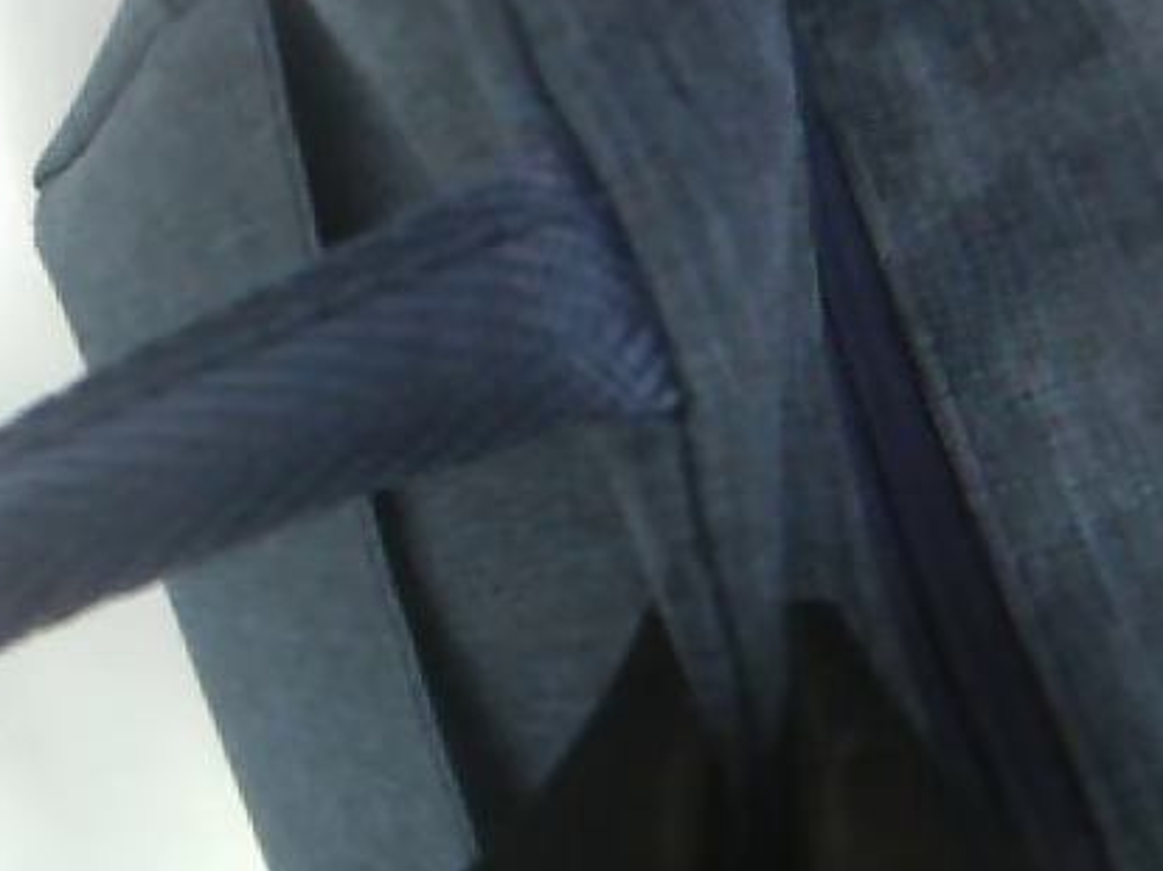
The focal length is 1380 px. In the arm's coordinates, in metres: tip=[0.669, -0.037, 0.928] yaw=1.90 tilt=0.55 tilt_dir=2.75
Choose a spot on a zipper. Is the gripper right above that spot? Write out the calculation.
Zipper: at (875, 414)
Spot straight below the gripper: (431, 530)
Gap right in the picture ≈ 0.003 m
Gap up in the picture ≈ 0.025 m
Picture right, in the arm's axes = (cos(yaw), sin(yaw)) = (cos(1.90), sin(1.90)) = (-0.323, 0.946)
Picture up, in the arm's axes = (-sin(yaw), cos(yaw)) = (-0.946, -0.323)
Move = gap right × picture right + gap up × picture up = 0.003 × (-0.323, 0.946) + 0.025 × (-0.946, -0.323) = (-0.025, -0.005) m
New position = tip + move = (0.669, -0.037) + (-0.025, -0.005) = (0.644, -0.042) m
Length of the move = √((-0.025)² + (-0.005)²) = 0.025 m
Lined up (within 0.02 m)? 0.025 ≥ 0.02, so no
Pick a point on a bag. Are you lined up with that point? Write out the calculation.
Bag: at (1085, 271)
Spot straight below the gripper: (431, 530)
Gap right in the picture ≈ 0.019 m
Gap up in the picture ≈ 0.036 m
Picture right, in the arm's axes = (cos(yaw), sin(yaw)) = (cos(1.90), sin(1.90)) = (-0.323, 0.946)
Picture up, in the arm's axes = (-sin(yaw), cos(yaw)) = (-0.946, -0.323)
Move = gap right × picture right + gap up × picture up = 0.019 × (-0.323, 0.946) + 0.036 × (-0.946, -0.323) = (-0.040, 0.006) m
New position = tip + move = (0.669, -0.037) + (-0.040, 0.006) = (0.629, -0.031) m
Length of the move = √((-0.040)² + 0.006²) = 0.040 m
Lined up (within 0.02 m)? 0.040 ≥ 0.02, so no
